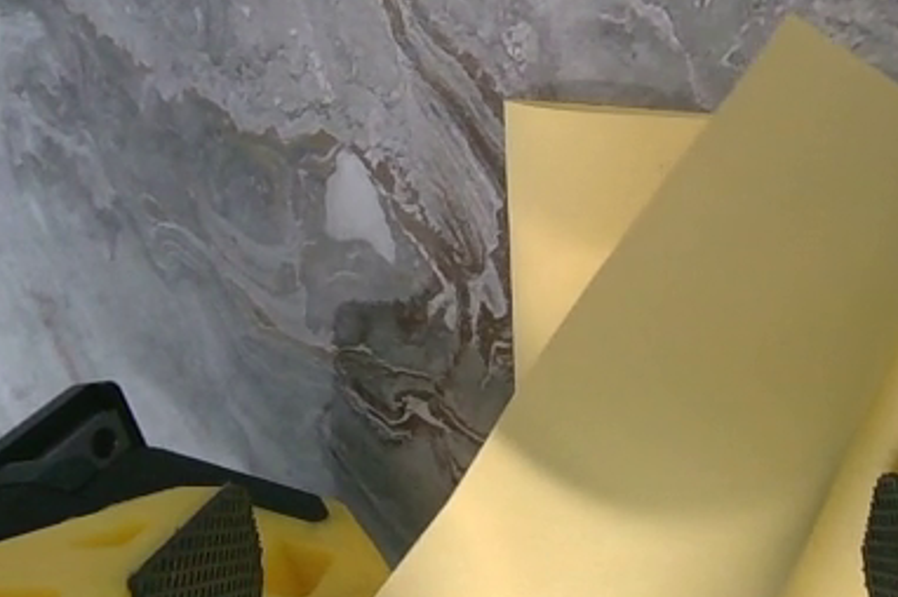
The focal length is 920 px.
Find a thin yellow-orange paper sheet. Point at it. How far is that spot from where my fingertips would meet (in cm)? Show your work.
Where the fingertips would meet: at (563, 524), depth ≈ 9.3 cm
Thin yellow-orange paper sheet: at (588, 593), depth ≈ 10.1 cm
Forward = object depth − fingertip depth = 10.1 − 9.3 = 0.8 cm
Right of the fingertips ≈ 0.3 cm
Down from the fingertips ≈ 1.0 cm
Straight-line distance = √(forward² + right² + down²) = √(0.8² + 0.3² + 1.0²) = 1.3 cm
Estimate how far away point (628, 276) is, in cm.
9.8
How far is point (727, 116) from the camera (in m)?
0.10
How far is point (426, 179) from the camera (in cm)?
14.5
